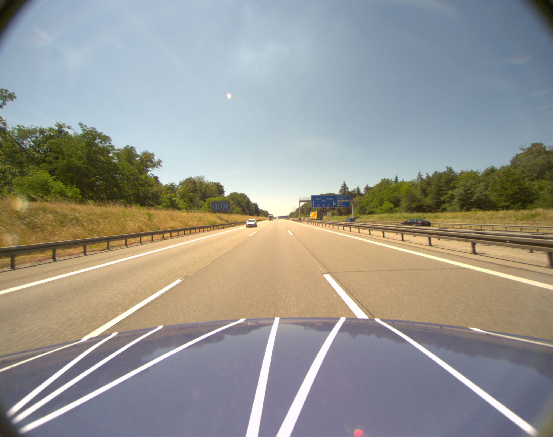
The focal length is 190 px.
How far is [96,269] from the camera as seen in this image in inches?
275

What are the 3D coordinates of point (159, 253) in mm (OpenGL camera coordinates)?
(-6134, -1714, -10085)

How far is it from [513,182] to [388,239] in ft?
137

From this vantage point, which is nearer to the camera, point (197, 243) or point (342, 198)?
point (197, 243)

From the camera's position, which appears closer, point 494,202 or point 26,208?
point 26,208

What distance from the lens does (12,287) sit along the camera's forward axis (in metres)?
5.33

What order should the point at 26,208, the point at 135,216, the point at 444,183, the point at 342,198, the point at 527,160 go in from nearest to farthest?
the point at 26,208, the point at 135,216, the point at 527,160, the point at 444,183, the point at 342,198

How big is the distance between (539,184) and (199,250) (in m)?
57.0

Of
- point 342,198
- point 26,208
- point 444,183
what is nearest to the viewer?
point 26,208

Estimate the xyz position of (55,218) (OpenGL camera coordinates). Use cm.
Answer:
(-1395, 12, -1217)

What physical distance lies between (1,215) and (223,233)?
14818mm

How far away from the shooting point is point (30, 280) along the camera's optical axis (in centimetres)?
603

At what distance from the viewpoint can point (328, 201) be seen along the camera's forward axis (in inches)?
2822

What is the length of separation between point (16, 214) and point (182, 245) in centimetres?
872

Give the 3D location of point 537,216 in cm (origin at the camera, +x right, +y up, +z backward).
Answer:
(260, 4, -195)

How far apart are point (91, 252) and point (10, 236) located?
3004 millimetres

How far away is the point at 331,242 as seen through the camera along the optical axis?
38.5 ft

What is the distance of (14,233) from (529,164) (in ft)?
228

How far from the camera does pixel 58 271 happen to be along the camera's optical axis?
703cm

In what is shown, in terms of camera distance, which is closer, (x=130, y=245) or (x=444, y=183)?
(x=130, y=245)

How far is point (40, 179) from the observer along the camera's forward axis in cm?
1897

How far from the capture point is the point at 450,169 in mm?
51102

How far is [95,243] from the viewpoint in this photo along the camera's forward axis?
1039cm
